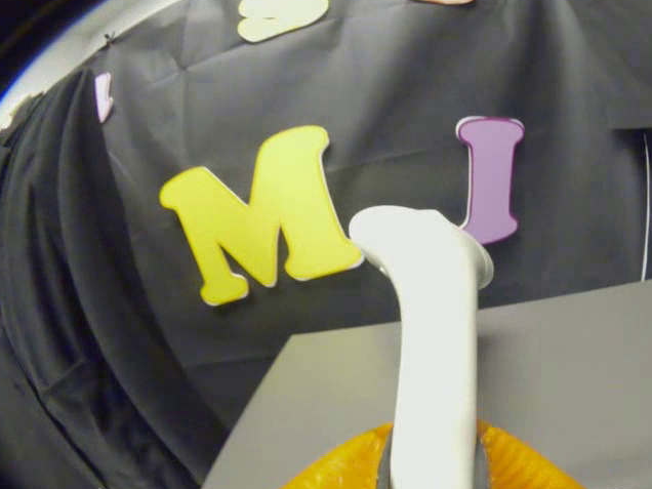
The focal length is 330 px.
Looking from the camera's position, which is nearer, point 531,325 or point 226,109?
point 531,325

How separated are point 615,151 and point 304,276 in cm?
66.7

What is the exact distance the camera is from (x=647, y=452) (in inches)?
3.45

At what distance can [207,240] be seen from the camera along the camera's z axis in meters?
0.658

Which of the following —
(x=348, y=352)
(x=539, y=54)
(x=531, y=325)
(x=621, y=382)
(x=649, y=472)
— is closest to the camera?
(x=649, y=472)

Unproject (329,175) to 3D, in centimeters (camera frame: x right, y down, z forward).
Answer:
(0.0, -14.3, 59.4)

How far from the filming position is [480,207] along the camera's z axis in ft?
1.805

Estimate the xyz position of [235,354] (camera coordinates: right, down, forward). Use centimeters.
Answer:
(-22.6, 27.1, 70.8)

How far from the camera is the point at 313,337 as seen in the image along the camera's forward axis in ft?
1.358

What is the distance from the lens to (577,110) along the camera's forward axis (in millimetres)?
433

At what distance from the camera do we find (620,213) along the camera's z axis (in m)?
0.446

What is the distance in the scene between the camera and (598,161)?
44.2cm

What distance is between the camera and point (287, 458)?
21.1 cm

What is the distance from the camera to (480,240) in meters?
0.568

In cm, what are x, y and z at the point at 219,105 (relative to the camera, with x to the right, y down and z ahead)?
(-24.8, -33.2, 60.3)

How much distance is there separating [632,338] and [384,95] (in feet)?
1.848

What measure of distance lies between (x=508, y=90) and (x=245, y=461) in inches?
27.99

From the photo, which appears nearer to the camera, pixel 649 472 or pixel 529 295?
pixel 649 472

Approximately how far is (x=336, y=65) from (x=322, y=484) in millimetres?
658

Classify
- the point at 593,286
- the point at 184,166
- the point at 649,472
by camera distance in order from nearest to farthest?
the point at 649,472
the point at 593,286
the point at 184,166

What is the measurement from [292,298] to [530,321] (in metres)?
0.464

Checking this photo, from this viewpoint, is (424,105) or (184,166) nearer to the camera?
(424,105)

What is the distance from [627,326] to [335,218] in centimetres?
50.4
